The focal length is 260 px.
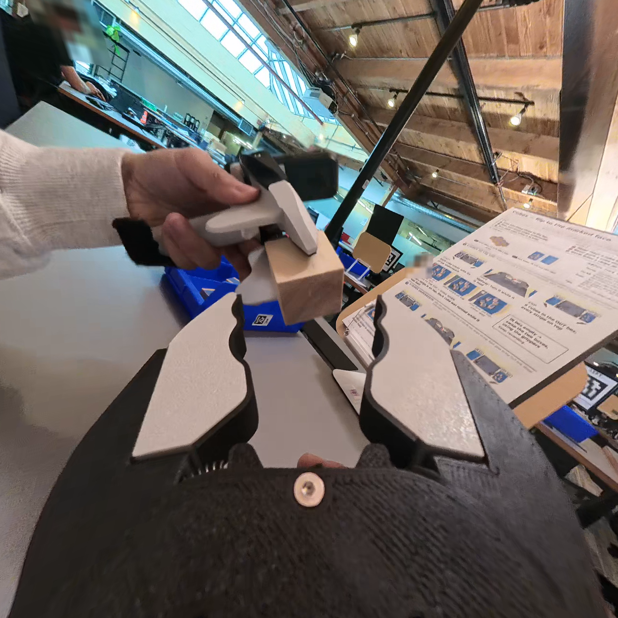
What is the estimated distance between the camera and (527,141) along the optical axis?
3.691m

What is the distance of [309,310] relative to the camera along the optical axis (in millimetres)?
157

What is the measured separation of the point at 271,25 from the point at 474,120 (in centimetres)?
352.2

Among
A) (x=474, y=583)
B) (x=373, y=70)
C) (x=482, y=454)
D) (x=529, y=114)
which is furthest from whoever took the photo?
(x=373, y=70)

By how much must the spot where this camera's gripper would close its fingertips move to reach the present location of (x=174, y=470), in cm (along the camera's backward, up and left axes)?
(8.9, -4.2, 2.9)

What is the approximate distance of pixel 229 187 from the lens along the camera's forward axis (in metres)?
0.170

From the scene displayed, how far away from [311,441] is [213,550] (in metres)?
0.354

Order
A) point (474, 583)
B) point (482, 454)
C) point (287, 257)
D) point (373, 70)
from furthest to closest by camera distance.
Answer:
point (373, 70), point (287, 257), point (482, 454), point (474, 583)

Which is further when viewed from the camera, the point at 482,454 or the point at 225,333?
the point at 225,333

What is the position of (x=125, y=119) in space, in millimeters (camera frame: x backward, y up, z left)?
(-2438, 1784, 1727)

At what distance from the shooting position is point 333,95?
4.706 metres

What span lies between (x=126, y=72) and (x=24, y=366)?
7052 millimetres

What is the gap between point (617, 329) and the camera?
0.337 meters

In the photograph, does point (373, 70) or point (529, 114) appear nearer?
point (529, 114)

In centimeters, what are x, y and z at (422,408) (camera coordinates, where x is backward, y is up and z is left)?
(-7.0, -2.7, -3.1)

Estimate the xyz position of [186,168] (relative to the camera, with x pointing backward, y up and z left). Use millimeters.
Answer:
(-182, 98, 86)

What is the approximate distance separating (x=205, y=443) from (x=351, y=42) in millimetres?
5478

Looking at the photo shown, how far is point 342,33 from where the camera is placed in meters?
4.002

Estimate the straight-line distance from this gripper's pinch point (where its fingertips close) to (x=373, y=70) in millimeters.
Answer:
5634

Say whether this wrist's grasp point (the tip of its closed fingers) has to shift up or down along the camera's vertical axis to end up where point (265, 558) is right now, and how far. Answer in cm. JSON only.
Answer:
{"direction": "down", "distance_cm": 4.7}

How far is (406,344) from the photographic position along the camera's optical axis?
0.091 meters

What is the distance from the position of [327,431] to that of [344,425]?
49mm

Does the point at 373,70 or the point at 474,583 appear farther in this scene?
the point at 373,70

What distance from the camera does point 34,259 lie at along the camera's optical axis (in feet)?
0.695

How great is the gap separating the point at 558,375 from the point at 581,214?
480.2 cm

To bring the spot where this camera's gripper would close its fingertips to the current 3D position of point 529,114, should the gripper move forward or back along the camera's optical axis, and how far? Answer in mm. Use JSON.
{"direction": "forward", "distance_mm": 3244}

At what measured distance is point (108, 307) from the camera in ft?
1.209
